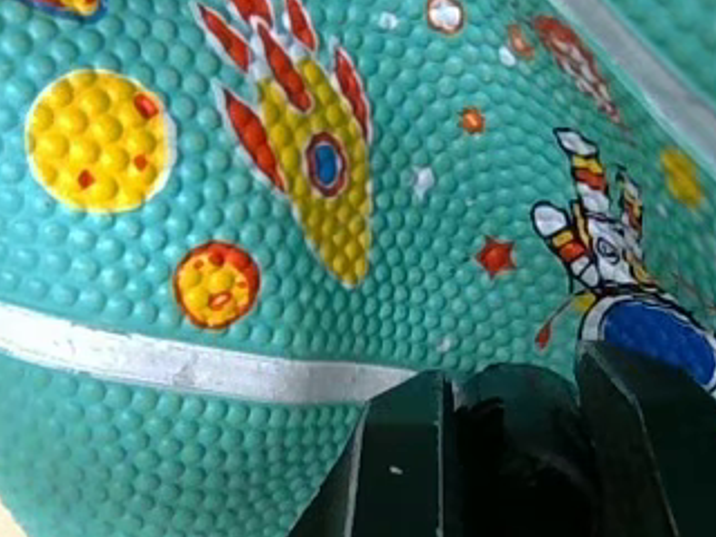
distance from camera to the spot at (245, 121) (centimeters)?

~9.1 centimeters

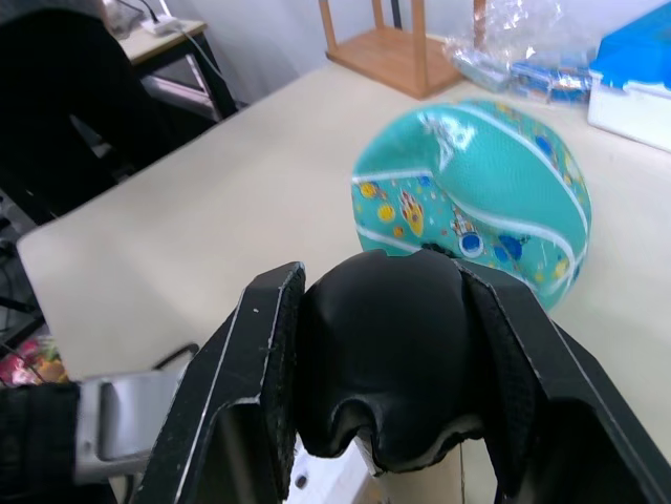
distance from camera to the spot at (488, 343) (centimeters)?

~7.1 centimeters

